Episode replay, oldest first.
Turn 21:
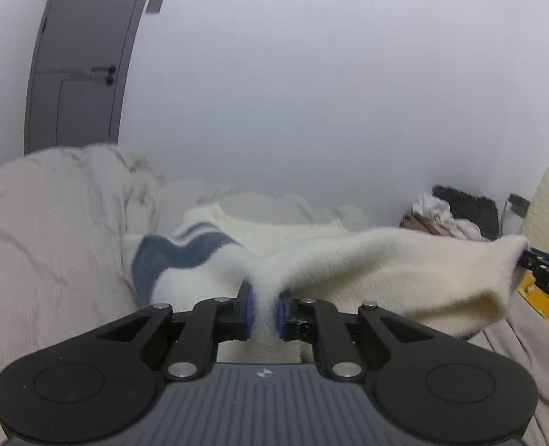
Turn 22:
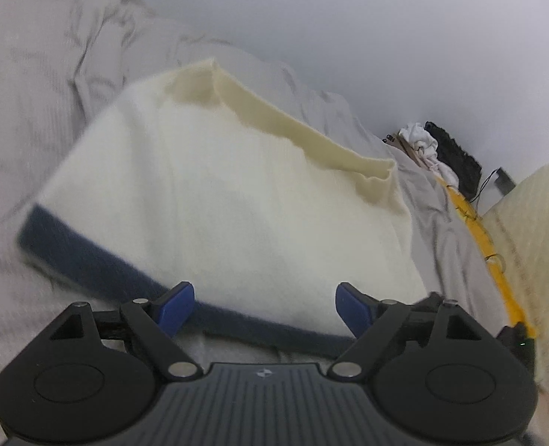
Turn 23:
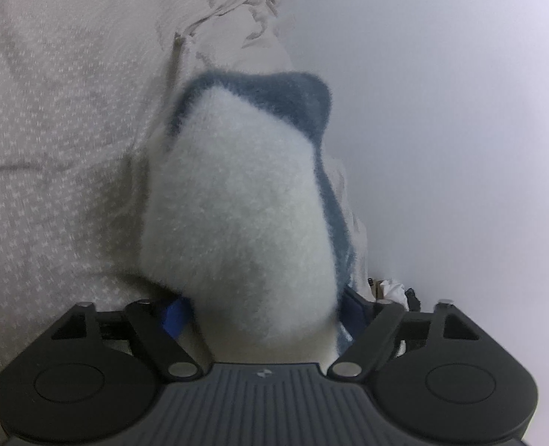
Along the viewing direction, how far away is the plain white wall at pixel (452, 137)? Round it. 39 inches
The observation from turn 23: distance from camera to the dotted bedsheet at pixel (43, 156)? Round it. 4 inches
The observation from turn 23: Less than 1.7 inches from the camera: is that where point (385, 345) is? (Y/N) N
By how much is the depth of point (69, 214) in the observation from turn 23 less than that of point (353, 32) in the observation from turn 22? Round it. 33 inches
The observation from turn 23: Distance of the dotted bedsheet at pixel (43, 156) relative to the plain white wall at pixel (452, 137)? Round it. 51 inches
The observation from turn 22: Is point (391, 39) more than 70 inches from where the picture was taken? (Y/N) N
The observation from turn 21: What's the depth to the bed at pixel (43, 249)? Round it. 16 inches
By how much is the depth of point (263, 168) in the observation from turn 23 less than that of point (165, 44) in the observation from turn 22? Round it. 15 inches
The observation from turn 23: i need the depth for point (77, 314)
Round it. 3 inches
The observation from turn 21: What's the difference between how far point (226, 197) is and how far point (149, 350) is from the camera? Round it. 32 inches
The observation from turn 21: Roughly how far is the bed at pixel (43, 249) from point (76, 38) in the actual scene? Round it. 66 inches
